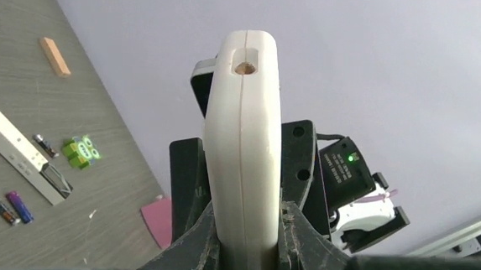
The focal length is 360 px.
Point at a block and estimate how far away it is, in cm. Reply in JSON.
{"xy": [54, 56], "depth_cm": 67.8}
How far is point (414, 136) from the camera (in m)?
0.843
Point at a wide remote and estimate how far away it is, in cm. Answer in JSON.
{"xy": [243, 127], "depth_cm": 7.8}
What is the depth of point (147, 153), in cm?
88.2
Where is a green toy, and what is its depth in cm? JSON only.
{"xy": [80, 151], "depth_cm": 59.6}
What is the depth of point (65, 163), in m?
0.577
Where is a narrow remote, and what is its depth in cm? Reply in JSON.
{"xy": [20, 153], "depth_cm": 46.7}
